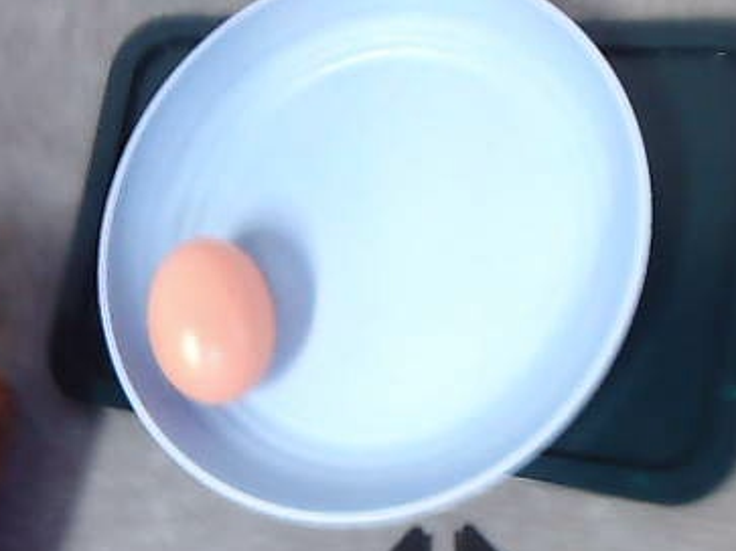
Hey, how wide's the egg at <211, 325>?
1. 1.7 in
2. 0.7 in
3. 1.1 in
1
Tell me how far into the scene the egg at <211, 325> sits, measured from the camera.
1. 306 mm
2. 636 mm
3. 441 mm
1
